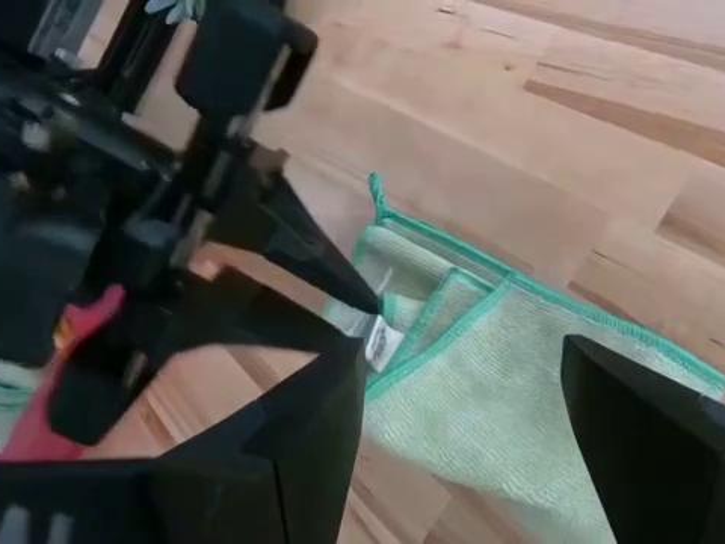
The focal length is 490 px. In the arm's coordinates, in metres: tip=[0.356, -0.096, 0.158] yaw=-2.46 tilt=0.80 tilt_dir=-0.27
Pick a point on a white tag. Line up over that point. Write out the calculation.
White tag: at (385, 339)
Where the gripper would land: (613, 384)
Gap right in the picture ≈ -0.133 m
Gap up in the picture ≈ 0.030 m
Picture right, in the arm's axes = (cos(yaw), sin(yaw)) = (cos(-2.46), sin(-2.46)) = (-0.777, -0.630)
Picture up, in the arm's axes = (-sin(yaw), cos(yaw)) = (0.630, -0.777)
Move = gap right * picture right + gap up * picture up = -0.133 * (-0.777, -0.630) + 0.030 * (0.630, -0.777) = (0.122, 0.060) m
New position = tip + move = (0.356, -0.096) + (0.122, 0.060) = (0.478, -0.036) m
Distance to move = sqrt(0.122^2 + 0.060^2) = 0.136 m
Lined up to begin with (within 0.02 m)? 0.136 >= 0.02, so no
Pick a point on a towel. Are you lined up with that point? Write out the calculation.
Towel: at (465, 413)
Where the gripper would land: (613, 384)
Gap right in the picture ≈ -0.081 m
Gap up in the picture ≈ -0.014 m
Picture right, in the arm's axes = (cos(yaw), sin(yaw)) = (cos(-2.46), sin(-2.46)) = (-0.777, -0.630)
Picture up, in the arm's axes = (-sin(yaw), cos(yaw)) = (0.630, -0.777)
Move = gap right * picture right + gap up * picture up = -0.081 * (-0.777, -0.630) + (-0.014) * (0.630, -0.777) = (0.054, 0.062) m
New position = tip + move = (0.356, -0.096) + (0.054, 0.062) = (0.410, -0.034) m
Distance to move = sqrt(0.054^2 + 0.062^2) = 0.082 m
Lined up (within 0.02 m)? 0.082 >= 0.02, so no
